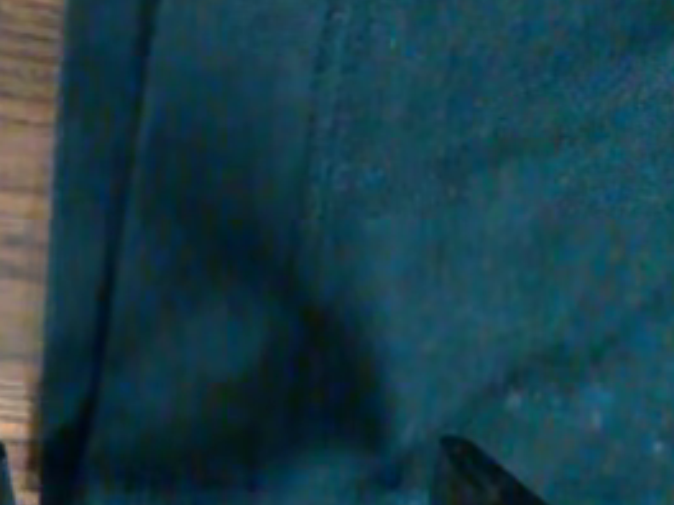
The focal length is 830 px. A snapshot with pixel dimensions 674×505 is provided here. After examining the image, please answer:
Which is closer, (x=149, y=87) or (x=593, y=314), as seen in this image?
(x=149, y=87)

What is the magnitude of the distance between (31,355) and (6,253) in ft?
0.043

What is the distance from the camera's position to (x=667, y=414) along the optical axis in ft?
0.411

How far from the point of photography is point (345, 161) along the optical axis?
10.5cm

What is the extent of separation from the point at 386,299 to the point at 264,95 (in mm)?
31

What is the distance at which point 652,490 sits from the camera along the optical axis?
12.7cm

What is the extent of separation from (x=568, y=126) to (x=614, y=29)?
0.014m

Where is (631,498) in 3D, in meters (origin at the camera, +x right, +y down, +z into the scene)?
(0.041, 0.035, 0.127)

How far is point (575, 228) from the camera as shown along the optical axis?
115 mm

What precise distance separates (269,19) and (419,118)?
23 mm

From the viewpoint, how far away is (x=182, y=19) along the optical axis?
0.095 meters

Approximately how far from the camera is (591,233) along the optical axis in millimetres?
116

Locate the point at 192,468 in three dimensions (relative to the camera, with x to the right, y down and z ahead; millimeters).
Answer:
(-19, 28, 108)

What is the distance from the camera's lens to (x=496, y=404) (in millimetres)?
118

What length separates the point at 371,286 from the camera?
0.358ft

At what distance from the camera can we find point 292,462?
4.38 inches

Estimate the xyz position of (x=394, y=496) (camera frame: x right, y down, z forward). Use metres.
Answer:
(0.007, 0.033, 0.116)

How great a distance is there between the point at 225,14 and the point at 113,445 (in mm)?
56

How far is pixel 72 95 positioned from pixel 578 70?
64 millimetres

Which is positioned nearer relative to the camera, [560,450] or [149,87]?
[149,87]
